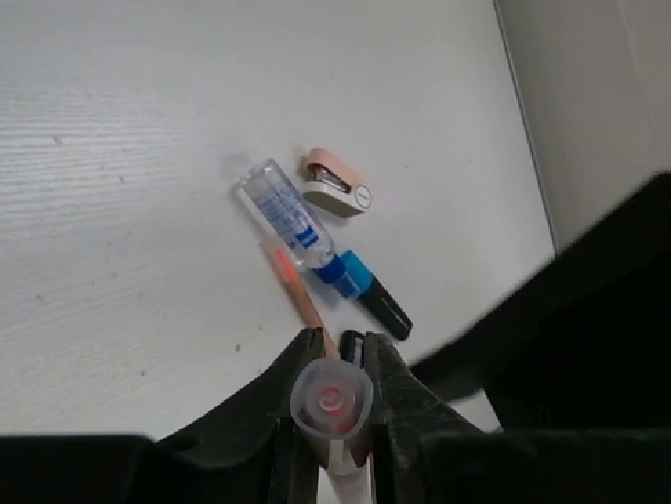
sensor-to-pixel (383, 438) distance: 75 millimeters
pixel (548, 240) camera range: 787 millimeters
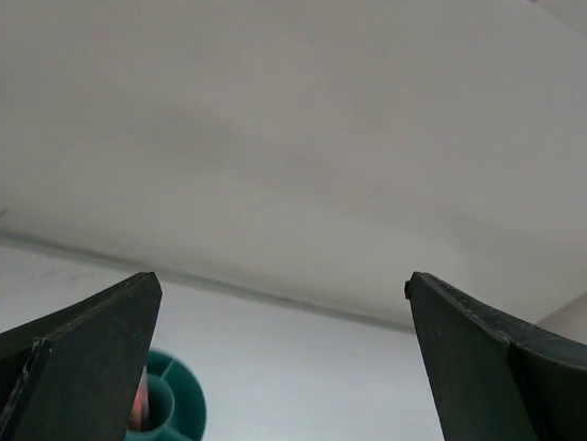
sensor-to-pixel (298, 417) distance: 614 millimeters
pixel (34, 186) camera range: 563 millimeters
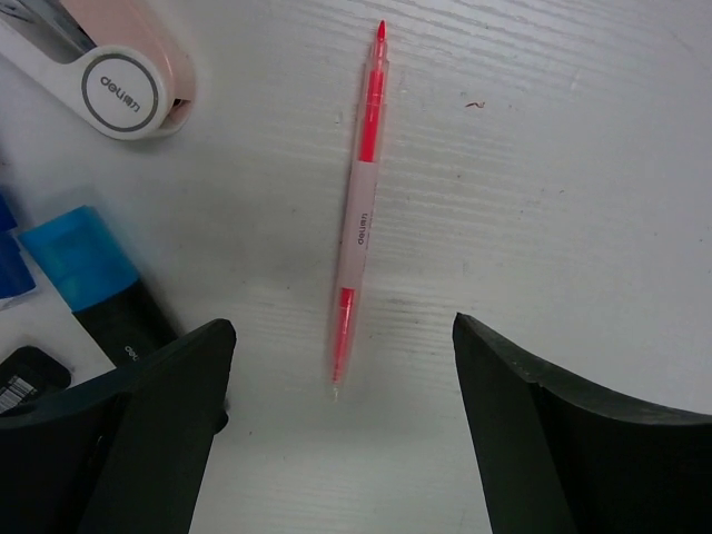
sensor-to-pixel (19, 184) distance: 155 millimeters
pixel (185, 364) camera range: 108 millimeters
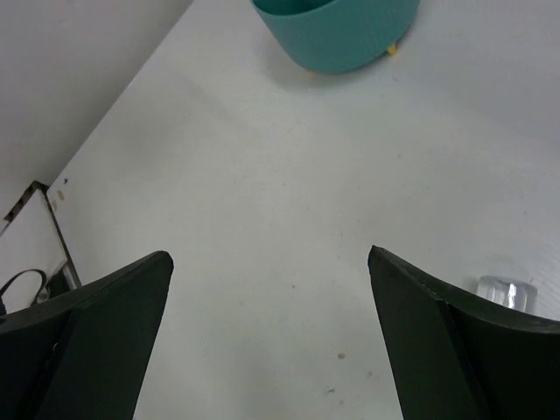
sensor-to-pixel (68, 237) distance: 508 millimeters
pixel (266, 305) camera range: 316 millimeters
